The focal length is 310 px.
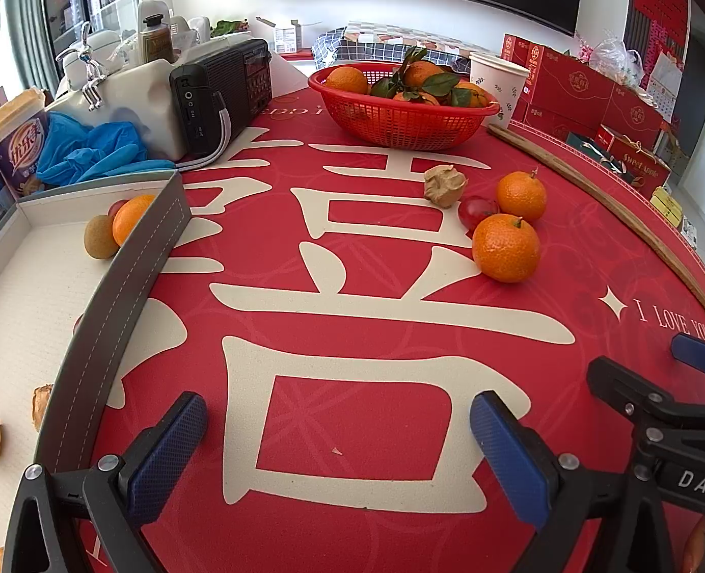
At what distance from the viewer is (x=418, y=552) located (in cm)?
7.7

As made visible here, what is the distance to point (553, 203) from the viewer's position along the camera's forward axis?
0.706 feet

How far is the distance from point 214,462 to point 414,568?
8.3 cm

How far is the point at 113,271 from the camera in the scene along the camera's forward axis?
4.25 inches

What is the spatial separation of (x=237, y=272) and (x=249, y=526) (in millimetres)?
118

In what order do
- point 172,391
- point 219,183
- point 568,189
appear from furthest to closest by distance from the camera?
point 568,189
point 219,183
point 172,391

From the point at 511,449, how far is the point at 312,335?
0.090 m

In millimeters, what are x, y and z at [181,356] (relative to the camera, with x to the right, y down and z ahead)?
(-76, 30, 121)

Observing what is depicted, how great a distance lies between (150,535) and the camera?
71 millimetres

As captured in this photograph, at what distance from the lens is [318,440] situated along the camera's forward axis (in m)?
0.104

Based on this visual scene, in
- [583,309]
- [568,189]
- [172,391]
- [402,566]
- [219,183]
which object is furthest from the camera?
[568,189]

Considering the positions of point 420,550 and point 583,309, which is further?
point 583,309

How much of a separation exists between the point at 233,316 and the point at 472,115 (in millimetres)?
209

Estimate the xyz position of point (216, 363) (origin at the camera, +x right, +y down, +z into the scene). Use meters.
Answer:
(-0.057, 0.032, 0.121)

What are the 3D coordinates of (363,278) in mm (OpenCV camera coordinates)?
(5, -4, 153)

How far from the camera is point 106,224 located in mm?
139

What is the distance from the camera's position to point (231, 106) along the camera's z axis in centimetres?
22.5

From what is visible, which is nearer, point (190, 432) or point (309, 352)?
point (190, 432)

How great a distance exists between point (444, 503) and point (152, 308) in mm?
160

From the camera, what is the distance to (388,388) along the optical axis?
0.118m

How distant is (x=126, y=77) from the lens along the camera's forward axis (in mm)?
158

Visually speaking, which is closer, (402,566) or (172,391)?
(402,566)

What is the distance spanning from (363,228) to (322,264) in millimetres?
36
